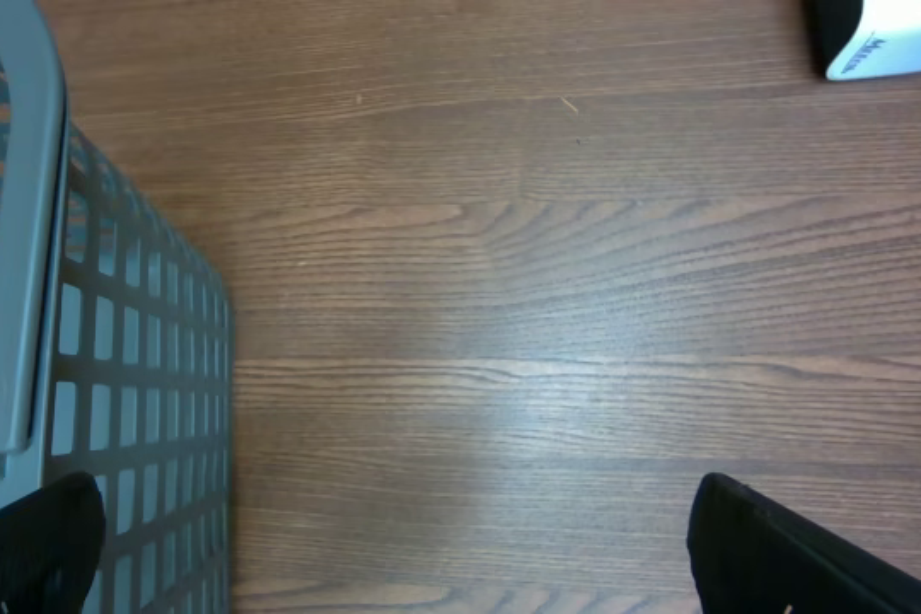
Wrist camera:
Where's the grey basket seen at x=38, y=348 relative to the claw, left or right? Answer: left
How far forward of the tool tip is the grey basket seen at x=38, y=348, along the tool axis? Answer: 0.068 m
